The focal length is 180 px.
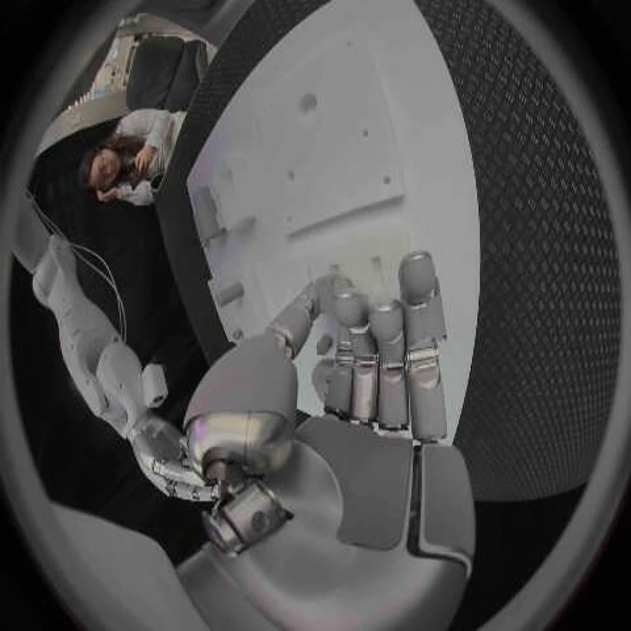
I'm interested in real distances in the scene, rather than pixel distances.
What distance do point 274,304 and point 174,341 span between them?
27.17 inches

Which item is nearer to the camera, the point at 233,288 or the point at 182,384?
the point at 233,288

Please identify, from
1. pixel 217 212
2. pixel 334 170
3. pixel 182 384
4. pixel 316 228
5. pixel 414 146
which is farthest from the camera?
pixel 182 384

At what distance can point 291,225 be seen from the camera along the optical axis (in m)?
0.15

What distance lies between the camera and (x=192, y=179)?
22.2 centimetres

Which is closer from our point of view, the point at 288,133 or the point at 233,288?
the point at 288,133

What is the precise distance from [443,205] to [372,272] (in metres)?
0.07

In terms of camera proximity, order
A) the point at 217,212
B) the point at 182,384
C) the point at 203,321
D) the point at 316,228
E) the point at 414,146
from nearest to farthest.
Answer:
1. the point at 414,146
2. the point at 316,228
3. the point at 217,212
4. the point at 203,321
5. the point at 182,384

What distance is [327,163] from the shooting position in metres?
0.12

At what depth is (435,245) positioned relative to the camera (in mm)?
105

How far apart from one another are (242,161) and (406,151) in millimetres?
161

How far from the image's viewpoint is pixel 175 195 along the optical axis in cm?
26.7

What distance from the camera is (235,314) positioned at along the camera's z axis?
9.96 inches

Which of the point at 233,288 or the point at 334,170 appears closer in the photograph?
the point at 334,170

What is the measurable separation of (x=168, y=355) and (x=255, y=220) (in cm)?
71.7

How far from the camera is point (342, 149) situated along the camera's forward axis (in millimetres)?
108

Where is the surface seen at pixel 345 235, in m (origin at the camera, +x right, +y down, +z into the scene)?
(0.021, -0.051, 0.138)

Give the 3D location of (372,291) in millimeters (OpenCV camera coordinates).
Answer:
(42, -15, 135)

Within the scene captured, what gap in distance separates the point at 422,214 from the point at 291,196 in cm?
10.6

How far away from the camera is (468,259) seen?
0.10 meters

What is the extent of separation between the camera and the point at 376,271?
129 mm

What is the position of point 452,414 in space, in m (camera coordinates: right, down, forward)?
(0.134, 0.079, 0.139)

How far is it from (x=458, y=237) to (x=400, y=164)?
5.5 cm
